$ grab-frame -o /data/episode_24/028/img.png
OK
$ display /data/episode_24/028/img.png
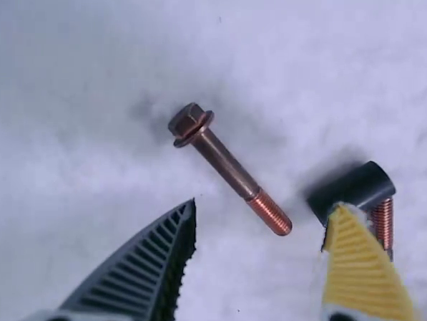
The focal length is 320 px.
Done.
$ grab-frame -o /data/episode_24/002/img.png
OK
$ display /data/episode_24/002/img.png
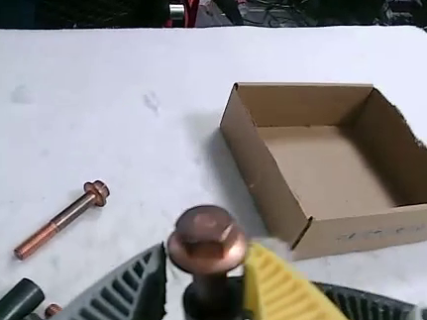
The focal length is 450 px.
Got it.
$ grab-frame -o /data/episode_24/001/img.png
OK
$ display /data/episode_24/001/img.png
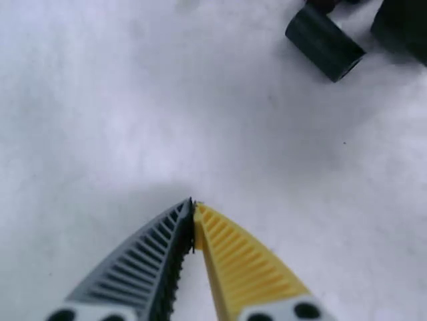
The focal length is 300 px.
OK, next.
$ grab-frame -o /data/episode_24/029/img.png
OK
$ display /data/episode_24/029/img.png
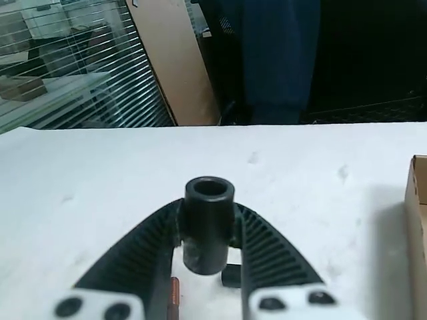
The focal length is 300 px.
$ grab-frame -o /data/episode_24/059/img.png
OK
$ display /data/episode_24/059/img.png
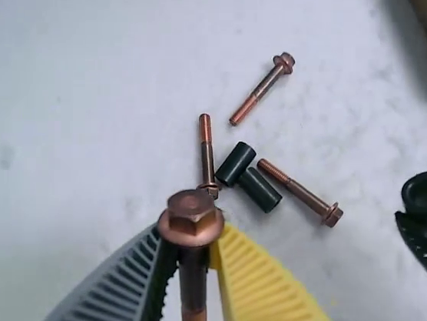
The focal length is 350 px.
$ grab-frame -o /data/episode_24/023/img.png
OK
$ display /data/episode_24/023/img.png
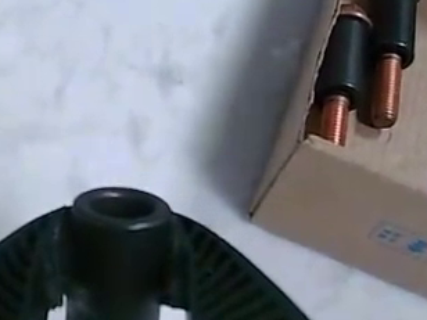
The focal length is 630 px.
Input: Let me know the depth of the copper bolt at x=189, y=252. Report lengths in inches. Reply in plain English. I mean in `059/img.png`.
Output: 4.5 inches from the camera.
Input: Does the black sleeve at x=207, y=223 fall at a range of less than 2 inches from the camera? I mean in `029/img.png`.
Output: No.
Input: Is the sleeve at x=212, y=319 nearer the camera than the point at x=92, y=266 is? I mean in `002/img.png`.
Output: Yes.
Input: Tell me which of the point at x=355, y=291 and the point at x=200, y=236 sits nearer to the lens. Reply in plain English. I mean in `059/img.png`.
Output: The nearer one is the point at x=200, y=236.
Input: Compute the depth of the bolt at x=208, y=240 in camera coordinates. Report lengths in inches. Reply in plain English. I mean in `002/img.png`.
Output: The bolt at x=208, y=240 sits about 4.5 inches away.
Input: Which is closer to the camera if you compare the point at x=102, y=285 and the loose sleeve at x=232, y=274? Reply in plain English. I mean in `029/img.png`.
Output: That would be the point at x=102, y=285.
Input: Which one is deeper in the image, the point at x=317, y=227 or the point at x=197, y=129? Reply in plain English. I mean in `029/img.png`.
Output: Probably the point at x=197, y=129.
